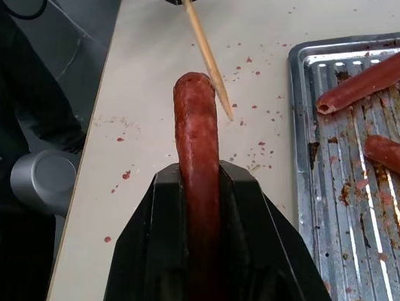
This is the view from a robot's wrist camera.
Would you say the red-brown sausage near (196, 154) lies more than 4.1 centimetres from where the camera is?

Yes.

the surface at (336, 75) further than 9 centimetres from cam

Yes.

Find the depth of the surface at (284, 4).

Approximately 29.5 centimetres.

